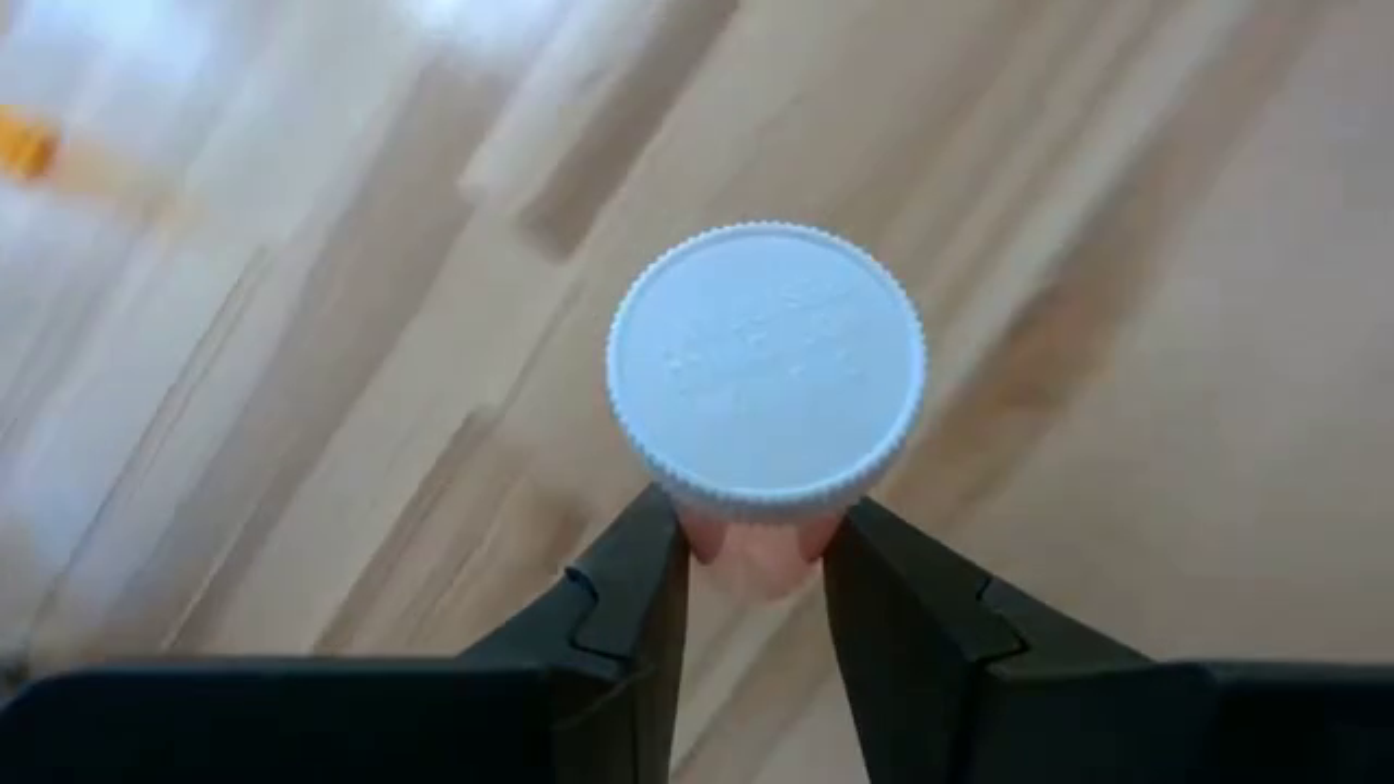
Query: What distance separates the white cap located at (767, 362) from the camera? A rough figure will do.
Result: 0.06 metres
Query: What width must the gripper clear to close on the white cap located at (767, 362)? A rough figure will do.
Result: 0.03 metres
